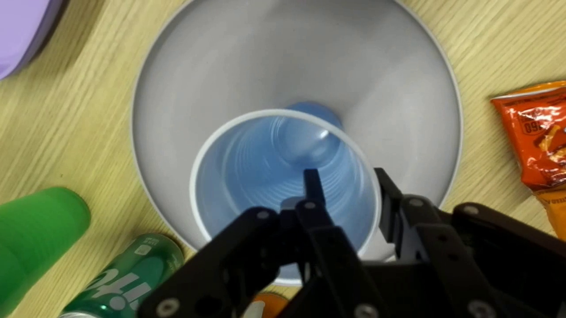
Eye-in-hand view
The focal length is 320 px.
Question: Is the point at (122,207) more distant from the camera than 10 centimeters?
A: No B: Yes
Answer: B

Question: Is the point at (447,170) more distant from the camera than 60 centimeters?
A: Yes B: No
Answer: B

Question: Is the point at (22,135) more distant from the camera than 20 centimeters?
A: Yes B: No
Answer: A

